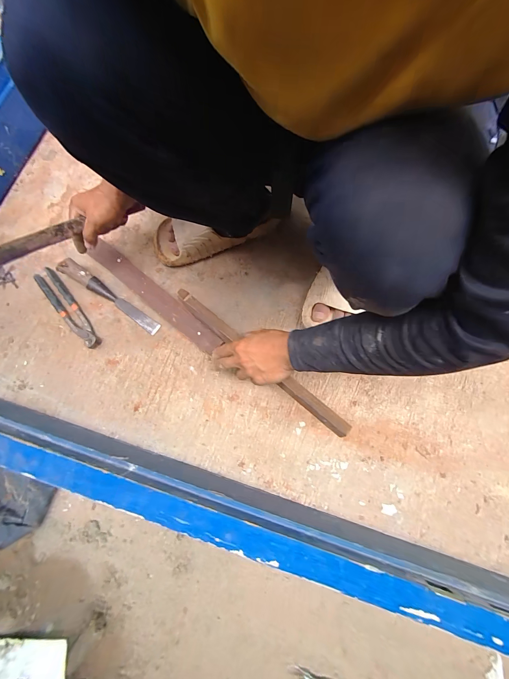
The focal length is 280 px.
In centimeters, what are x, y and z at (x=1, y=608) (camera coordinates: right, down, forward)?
(-43.2, 45.8, 47.0)

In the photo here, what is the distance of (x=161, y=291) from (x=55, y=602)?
1.931ft

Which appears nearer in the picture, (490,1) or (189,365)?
(490,1)

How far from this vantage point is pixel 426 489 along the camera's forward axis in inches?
20.49

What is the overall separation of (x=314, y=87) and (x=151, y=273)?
51.3 centimetres

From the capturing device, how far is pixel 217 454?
1.768ft

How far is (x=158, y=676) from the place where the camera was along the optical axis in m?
0.448

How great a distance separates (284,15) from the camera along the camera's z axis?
0.557ft

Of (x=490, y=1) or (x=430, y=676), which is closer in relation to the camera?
(x=490, y=1)

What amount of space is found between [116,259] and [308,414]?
542 millimetres

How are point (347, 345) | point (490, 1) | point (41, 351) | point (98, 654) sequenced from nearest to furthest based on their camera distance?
point (490, 1) → point (347, 345) → point (98, 654) → point (41, 351)

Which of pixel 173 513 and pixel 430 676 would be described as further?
pixel 430 676

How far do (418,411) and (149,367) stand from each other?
560 millimetres

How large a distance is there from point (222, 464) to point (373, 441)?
0.976 ft

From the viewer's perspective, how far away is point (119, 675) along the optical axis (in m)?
0.447

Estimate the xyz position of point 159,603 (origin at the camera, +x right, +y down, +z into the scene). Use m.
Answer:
(-0.162, 0.451, 0.472)

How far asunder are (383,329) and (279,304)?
32.8cm

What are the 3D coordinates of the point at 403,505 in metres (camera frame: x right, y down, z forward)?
(0.278, 0.309, 0.514)

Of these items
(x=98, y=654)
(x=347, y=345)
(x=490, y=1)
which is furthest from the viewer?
(x=98, y=654)

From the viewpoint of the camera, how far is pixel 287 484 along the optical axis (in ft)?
1.714

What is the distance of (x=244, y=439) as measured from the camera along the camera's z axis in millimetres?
544

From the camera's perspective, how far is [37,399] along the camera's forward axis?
568mm

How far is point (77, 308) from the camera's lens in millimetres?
603
